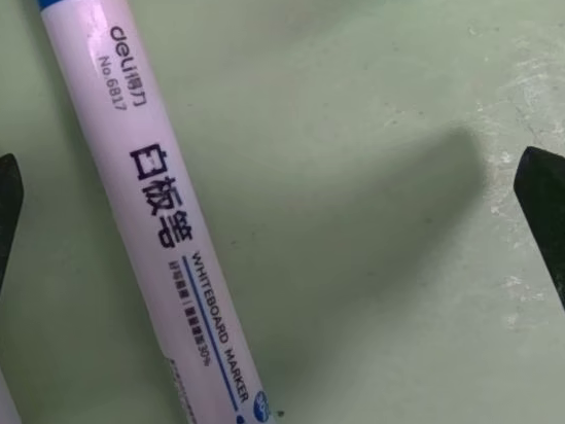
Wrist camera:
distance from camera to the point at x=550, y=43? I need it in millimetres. 140 mm
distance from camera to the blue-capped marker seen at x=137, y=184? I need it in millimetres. 117 mm
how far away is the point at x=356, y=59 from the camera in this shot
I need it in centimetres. 13.4 cm
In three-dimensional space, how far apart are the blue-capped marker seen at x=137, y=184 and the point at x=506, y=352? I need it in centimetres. 9.1 cm
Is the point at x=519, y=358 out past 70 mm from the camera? Yes
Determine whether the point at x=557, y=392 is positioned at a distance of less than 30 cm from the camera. Yes
